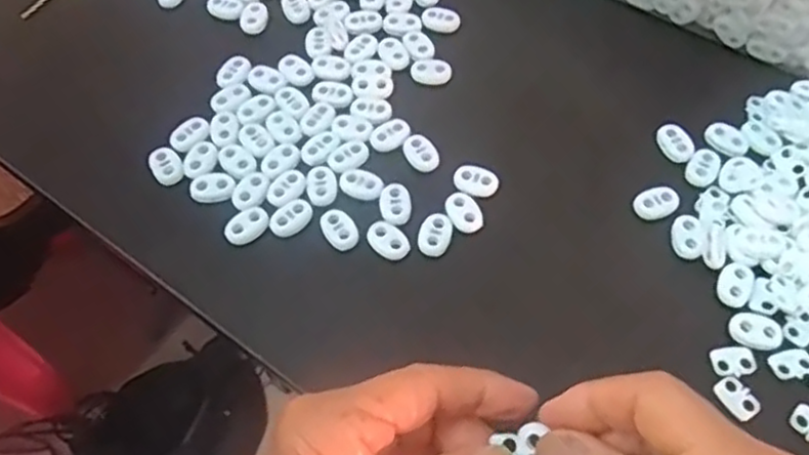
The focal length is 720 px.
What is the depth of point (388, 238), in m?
0.345
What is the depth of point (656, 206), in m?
0.353
